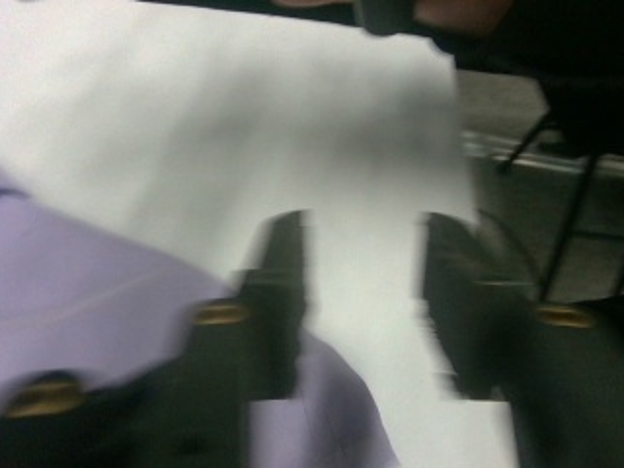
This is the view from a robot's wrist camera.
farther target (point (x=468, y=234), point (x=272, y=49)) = point (x=272, y=49)
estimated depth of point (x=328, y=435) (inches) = 5.7
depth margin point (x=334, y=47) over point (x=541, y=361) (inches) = 8.6
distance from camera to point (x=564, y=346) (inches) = 2.4
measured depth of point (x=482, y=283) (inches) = 2.9
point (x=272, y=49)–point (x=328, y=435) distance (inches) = 9.0
